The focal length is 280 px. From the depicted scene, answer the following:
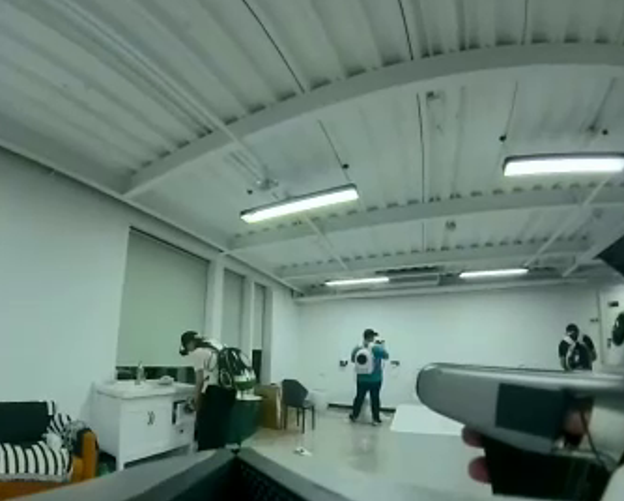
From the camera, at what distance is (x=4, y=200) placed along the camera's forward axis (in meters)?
1.393

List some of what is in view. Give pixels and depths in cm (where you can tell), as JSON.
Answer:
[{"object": "white cabinet", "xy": [144, 417], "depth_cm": 181.6}, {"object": "ribbed white ceiling", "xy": [182, 45]}]

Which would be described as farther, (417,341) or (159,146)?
(417,341)

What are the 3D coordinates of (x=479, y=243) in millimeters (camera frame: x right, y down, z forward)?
(2543, -166, 4301)

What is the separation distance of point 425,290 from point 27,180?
5.798m

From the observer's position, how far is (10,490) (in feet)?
1.890

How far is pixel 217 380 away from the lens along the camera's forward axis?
2.085 meters

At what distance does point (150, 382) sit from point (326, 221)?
108.99 inches

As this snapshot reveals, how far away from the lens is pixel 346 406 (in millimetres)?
5170

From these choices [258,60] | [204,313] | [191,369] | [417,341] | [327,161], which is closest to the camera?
[258,60]

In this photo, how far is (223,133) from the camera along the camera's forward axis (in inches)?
80.39

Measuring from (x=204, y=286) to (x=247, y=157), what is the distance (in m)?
2.172

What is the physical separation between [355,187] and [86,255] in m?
2.486

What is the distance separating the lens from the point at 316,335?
5.633 metres

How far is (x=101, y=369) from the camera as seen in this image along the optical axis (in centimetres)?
193.3

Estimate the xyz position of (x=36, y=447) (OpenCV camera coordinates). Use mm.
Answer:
(-1748, 1267, 955)

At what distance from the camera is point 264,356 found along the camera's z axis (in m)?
4.935

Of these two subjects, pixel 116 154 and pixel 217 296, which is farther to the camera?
pixel 217 296
